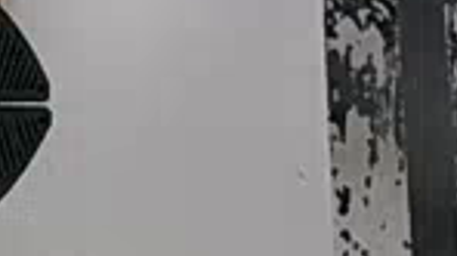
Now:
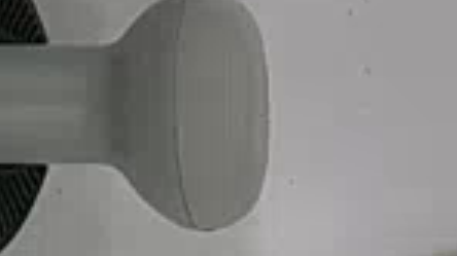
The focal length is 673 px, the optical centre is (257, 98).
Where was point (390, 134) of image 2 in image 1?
out of view
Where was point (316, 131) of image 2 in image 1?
out of view
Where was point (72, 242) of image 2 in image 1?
out of view
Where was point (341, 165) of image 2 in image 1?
out of view
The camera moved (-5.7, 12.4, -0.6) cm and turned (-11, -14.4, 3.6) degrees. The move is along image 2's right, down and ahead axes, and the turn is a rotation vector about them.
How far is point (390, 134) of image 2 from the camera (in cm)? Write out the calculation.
In image 1: out of view, so can't triangulate
Depth ~ 34.5 cm
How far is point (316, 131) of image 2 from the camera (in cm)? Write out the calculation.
In image 1: out of view, so can't triangulate
Depth ~ 32.0 cm
